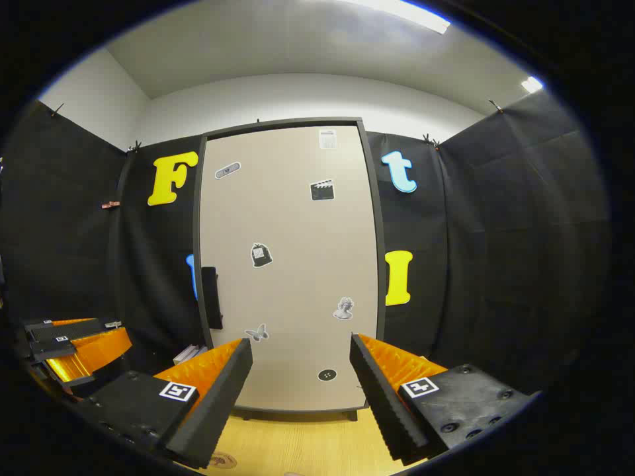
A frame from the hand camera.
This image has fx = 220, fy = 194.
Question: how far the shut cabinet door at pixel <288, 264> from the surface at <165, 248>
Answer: 0.757 metres

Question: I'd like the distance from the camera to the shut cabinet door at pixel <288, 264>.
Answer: 0.382 metres

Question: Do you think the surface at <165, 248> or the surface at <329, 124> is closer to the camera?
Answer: the surface at <329, 124>

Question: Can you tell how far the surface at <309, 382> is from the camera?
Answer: 0.362 metres

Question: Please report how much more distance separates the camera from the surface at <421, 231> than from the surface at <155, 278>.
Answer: 0.216 metres

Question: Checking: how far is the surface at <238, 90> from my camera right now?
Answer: 1.013 metres

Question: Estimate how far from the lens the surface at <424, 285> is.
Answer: 0.951 metres

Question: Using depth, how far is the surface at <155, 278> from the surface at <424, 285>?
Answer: 1.311 metres

